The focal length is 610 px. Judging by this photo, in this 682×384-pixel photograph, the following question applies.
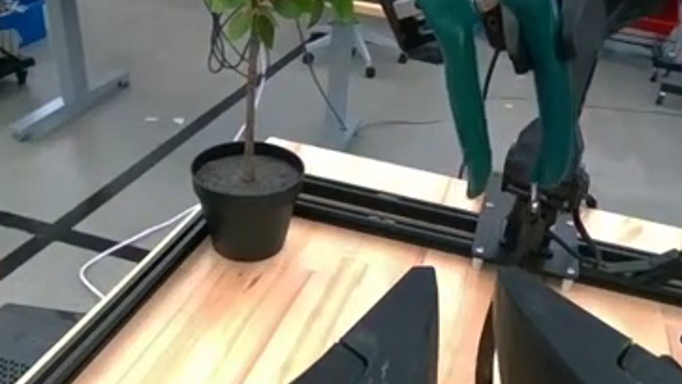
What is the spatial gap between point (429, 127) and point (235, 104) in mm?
974

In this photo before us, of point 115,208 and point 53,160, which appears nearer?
point 115,208

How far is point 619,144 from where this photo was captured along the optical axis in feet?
10.174

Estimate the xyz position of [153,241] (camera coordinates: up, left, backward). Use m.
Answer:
(-0.166, 0.617, -2.107)

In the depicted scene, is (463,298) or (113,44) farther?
(113,44)

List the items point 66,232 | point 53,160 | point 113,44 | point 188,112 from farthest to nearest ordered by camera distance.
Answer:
point 113,44 > point 188,112 > point 53,160 > point 66,232

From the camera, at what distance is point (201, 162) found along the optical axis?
0.700m

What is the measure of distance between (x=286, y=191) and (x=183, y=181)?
188.0 cm

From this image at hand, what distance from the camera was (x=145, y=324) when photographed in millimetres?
601

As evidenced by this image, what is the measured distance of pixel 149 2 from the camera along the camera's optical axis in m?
4.343

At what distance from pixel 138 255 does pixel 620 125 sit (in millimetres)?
2656

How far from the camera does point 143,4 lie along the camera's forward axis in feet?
14.086

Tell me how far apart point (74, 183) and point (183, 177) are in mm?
383

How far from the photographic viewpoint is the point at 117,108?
296.7 cm

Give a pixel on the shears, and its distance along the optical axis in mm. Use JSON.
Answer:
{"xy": [498, 29], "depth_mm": 225}

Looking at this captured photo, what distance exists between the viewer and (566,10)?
213 millimetres

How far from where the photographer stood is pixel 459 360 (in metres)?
0.582

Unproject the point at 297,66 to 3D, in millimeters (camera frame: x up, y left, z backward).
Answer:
(714, 237, -3534)
